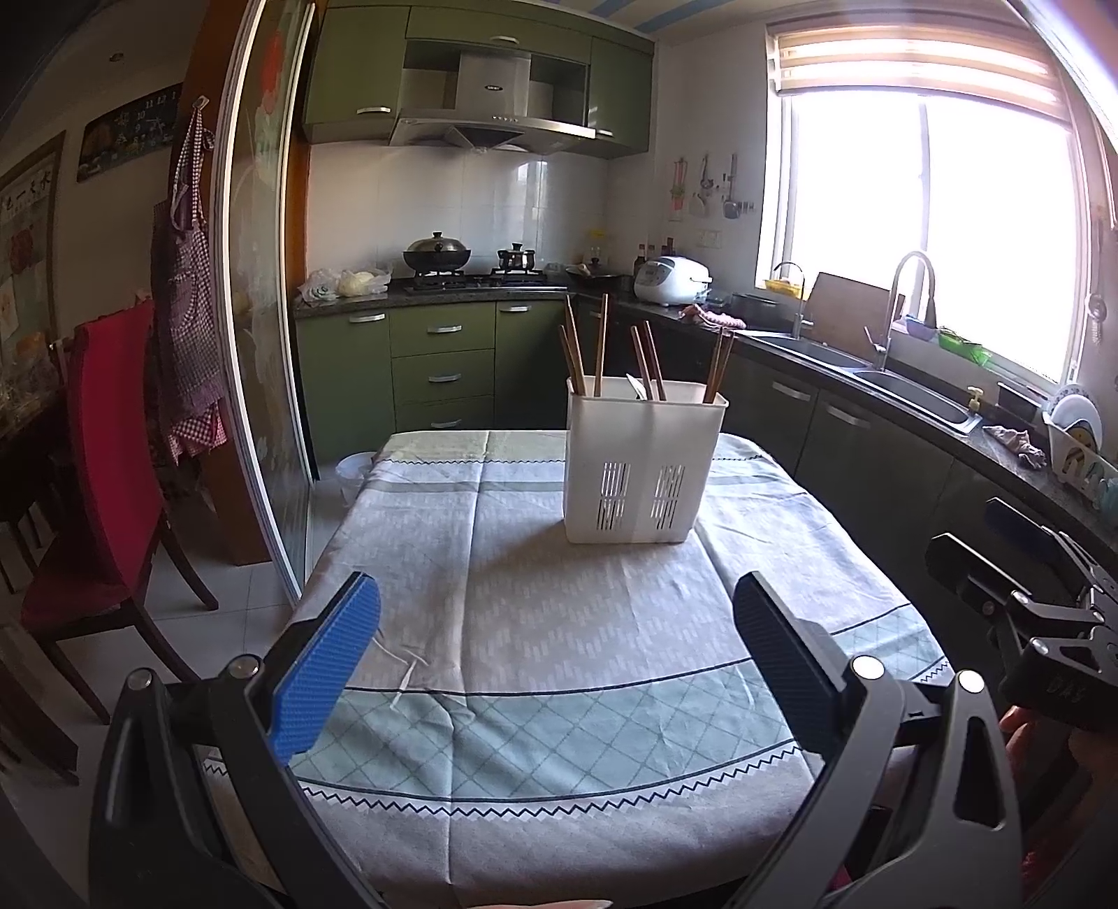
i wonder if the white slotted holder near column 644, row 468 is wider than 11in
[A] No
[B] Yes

A

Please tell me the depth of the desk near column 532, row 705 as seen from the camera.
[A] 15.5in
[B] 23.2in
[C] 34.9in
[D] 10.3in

D

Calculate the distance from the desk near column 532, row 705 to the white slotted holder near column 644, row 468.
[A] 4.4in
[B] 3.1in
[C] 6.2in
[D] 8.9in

D

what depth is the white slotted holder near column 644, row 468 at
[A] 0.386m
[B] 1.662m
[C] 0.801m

A

